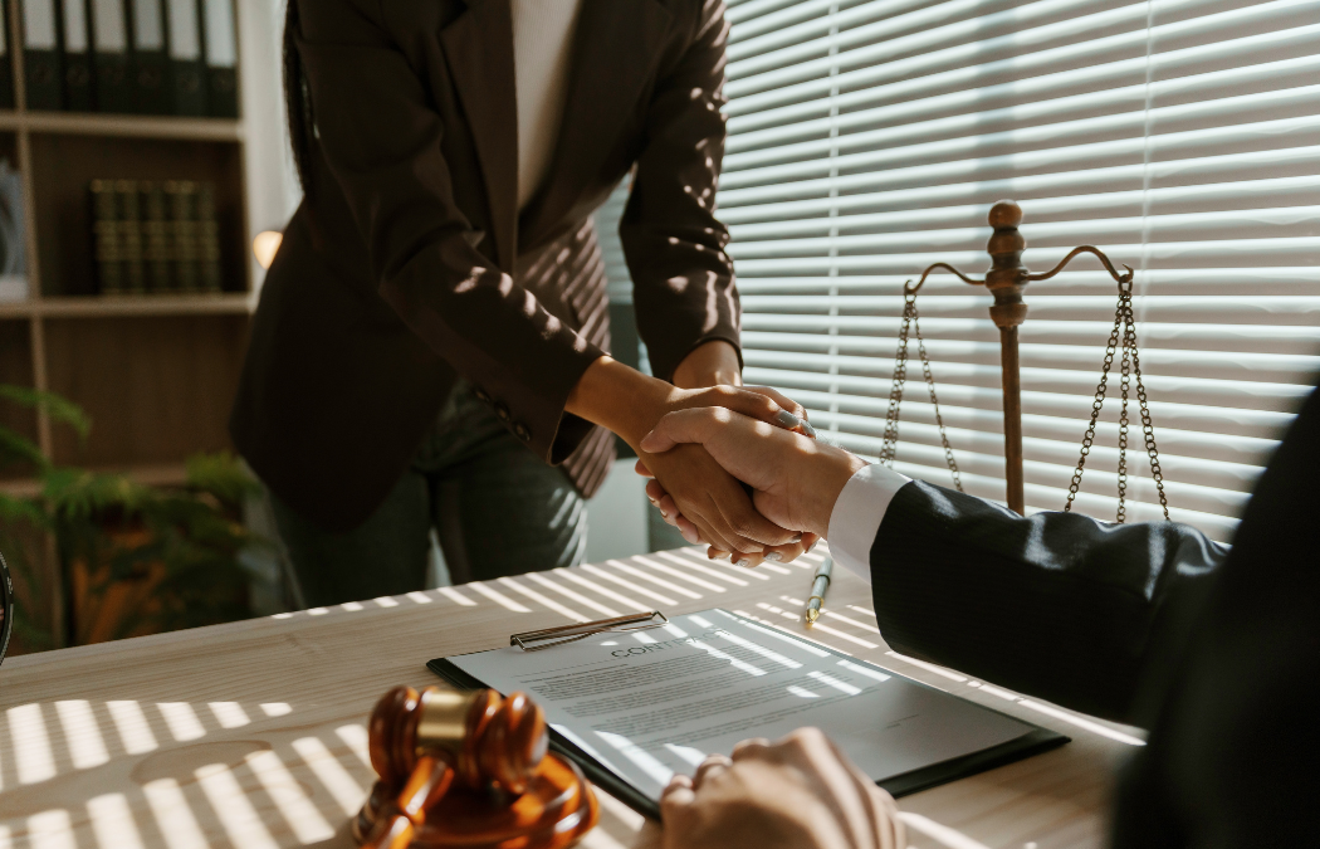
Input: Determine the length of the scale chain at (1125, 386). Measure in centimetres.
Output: 18.3 centimeters
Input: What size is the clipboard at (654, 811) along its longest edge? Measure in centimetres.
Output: 34.6 centimeters
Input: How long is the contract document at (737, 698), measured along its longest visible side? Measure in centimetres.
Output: 37.1 centimeters
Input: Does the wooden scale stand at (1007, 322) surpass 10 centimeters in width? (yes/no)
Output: yes
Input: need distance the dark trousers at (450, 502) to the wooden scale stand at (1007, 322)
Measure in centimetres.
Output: 60.5 centimeters
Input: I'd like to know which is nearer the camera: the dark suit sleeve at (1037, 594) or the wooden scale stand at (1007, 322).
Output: the dark suit sleeve
